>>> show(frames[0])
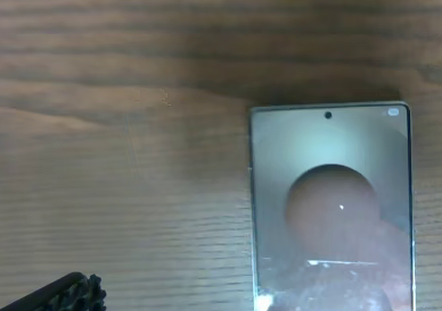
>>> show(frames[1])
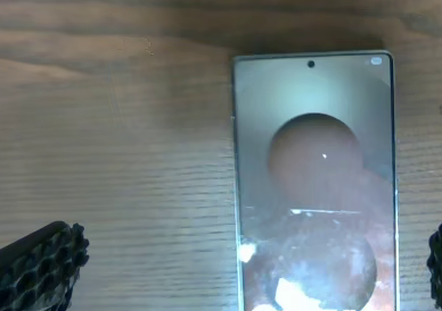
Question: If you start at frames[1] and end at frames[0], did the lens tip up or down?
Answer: Up.

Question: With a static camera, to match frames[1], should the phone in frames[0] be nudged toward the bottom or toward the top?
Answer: Toward the top.

